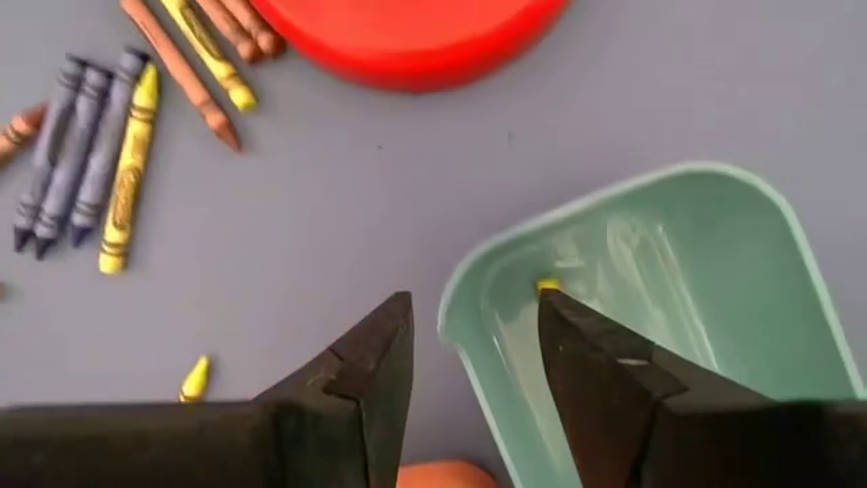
Does shifting the gripper leftward increase its distance from the blue crayon at pixel column 61, row 102?
Options: Yes | No
No
Would you say the yellow crayon at pixel column 145, row 96 sits to the left of the claw?
Options: No | Yes
Yes
Quick one: left or right to back the gripper off from the teal plastic tray at pixel column 675, row 250?
Options: right | left
left
